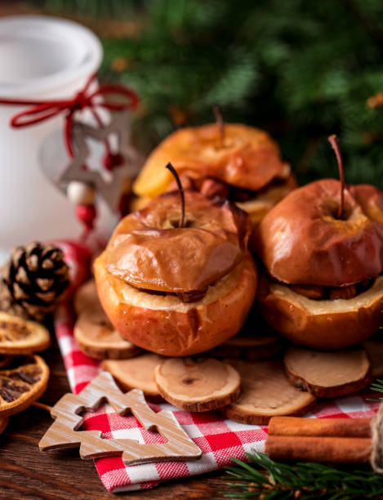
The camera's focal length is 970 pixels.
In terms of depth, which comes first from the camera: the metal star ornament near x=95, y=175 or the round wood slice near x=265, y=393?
round wood slice
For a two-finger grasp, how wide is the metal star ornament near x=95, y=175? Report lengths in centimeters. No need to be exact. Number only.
4
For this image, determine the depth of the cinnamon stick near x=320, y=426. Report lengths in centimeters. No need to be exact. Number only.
41
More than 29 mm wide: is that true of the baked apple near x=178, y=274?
yes
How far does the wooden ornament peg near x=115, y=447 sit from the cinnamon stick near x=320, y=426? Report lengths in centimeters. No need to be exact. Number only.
9
